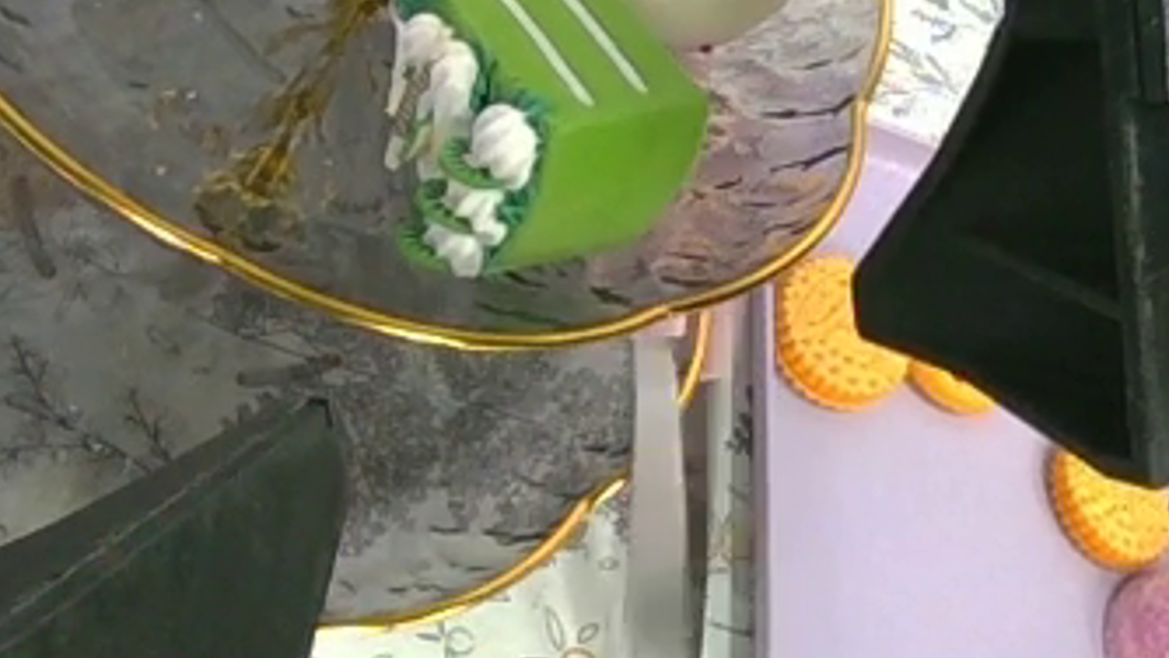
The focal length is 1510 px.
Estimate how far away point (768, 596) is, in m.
0.405
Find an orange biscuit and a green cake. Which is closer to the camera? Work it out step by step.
Orange biscuit: at (845, 386), depth ~ 44.4 cm
Green cake: at (544, 106), depth ~ 23.6 cm
Comparison: 23.6 < 44.4
Answer: green cake
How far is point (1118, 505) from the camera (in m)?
0.482
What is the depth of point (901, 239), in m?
0.244
